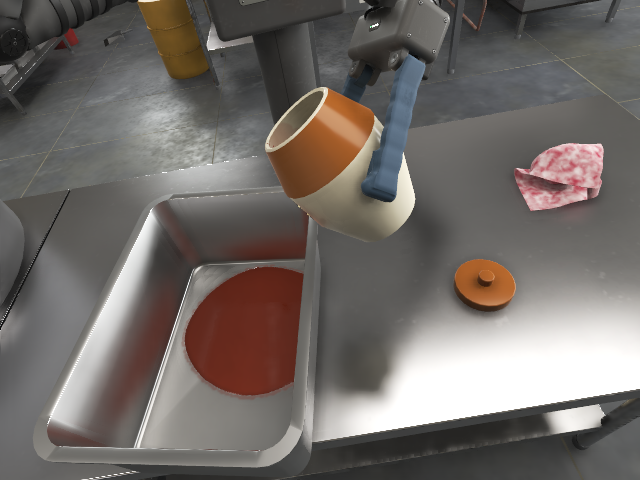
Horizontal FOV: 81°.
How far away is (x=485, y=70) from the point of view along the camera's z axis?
105.77 inches

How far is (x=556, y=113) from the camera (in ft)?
2.76

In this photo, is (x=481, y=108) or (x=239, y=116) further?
(x=239, y=116)

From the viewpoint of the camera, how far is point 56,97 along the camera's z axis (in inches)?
131.07

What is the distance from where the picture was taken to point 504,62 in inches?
107.37

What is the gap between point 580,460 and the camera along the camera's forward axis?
1114 millimetres

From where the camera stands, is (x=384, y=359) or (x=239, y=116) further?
(x=239, y=116)

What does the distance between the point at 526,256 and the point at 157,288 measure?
1.894 ft

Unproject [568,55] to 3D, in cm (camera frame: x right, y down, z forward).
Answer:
(177.7, -131.9, 267.7)

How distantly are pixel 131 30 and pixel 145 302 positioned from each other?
4721mm

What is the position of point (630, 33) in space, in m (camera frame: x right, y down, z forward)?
(2.300, -1.530, 2.773)

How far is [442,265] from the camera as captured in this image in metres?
0.61

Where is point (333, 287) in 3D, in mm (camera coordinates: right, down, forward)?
(22, 77, 610)

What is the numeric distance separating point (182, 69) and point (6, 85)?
4.805ft

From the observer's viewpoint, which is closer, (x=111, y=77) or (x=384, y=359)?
(x=384, y=359)

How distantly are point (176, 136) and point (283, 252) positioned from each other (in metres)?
2.32

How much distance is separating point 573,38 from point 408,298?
3.30m

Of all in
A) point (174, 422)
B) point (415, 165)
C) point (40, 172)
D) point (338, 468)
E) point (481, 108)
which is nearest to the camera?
point (174, 422)

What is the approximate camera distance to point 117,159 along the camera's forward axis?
2530 mm

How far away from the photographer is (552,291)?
1.823ft

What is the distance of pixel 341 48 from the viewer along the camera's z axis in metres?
3.25

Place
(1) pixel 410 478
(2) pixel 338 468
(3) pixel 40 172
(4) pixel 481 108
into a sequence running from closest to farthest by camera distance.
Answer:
(2) pixel 338 468 → (1) pixel 410 478 → (4) pixel 481 108 → (3) pixel 40 172

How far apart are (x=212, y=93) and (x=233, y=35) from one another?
2324mm
